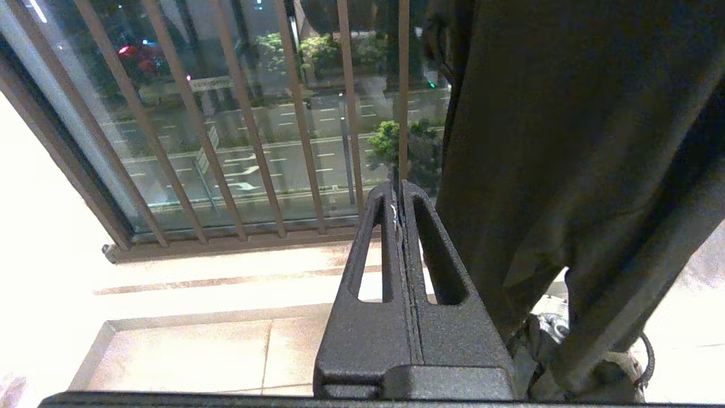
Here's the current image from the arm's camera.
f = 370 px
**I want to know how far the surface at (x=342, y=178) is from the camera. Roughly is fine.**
105 centimetres

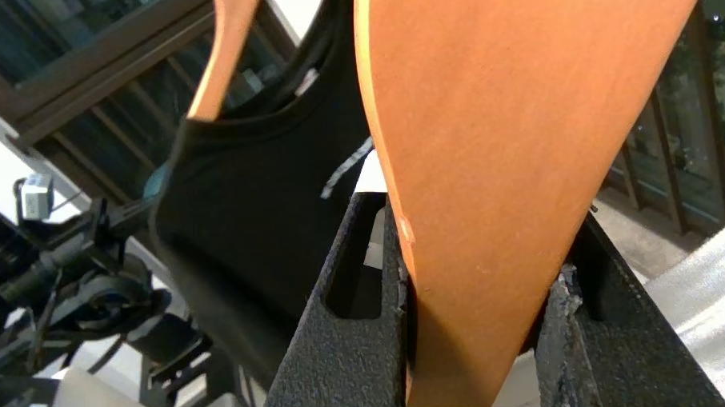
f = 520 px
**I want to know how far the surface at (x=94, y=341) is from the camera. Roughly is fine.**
68 centimetres

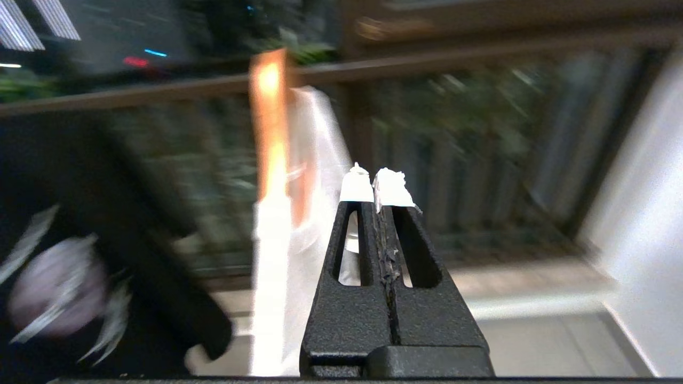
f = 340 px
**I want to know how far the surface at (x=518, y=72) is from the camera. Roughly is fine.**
77 centimetres

